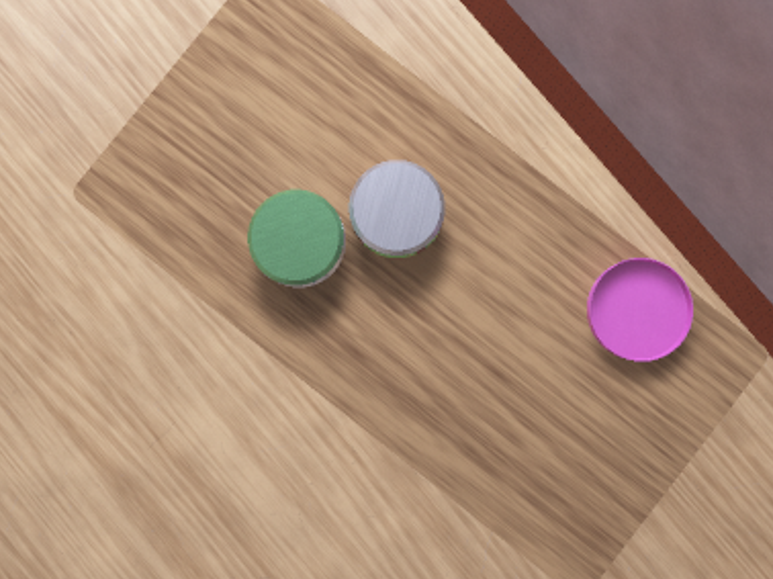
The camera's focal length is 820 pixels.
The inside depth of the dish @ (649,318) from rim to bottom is 0.011 m.
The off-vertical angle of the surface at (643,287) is 90°.
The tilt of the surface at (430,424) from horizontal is 0°.
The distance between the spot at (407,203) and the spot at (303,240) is 0.097 m.
